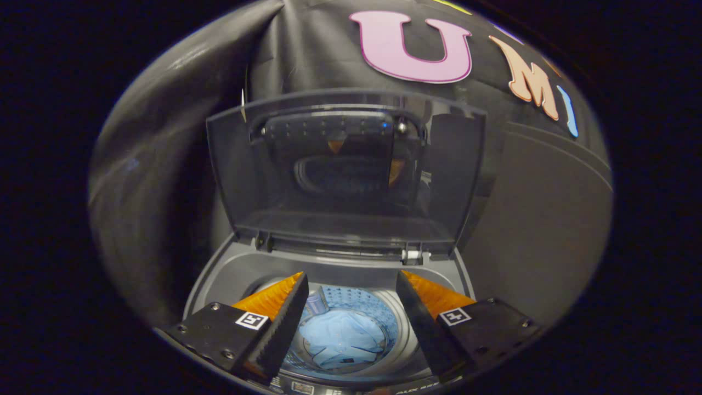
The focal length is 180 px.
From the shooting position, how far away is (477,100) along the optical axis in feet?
0.917

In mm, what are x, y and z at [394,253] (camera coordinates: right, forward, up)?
(49, 221, -72)

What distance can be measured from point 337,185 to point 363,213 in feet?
0.159

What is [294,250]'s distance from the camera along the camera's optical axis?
0.230m

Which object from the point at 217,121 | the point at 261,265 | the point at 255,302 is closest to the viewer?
the point at 255,302

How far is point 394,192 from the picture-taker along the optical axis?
18.8cm

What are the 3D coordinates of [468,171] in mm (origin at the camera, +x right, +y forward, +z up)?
(123, 168, 42)

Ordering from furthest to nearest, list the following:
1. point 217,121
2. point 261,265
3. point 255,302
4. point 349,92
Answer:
point 261,265
point 217,121
point 349,92
point 255,302

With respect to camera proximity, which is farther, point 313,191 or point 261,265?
point 261,265

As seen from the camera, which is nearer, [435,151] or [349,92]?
[349,92]

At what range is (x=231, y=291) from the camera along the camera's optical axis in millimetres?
179

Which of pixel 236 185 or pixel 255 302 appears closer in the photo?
pixel 255 302

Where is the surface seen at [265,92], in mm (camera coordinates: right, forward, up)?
(-203, 287, 287)

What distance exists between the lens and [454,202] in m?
0.186

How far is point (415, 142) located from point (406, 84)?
28.2cm

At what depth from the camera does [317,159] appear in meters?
0.175

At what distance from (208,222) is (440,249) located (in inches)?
15.95

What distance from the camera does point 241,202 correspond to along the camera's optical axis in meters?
0.216

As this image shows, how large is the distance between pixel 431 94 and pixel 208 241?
1.941 ft

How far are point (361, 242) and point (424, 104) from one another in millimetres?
196

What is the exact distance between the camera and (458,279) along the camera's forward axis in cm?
17.7

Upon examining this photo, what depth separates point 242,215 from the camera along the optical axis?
0.743 ft

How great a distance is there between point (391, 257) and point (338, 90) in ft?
0.741
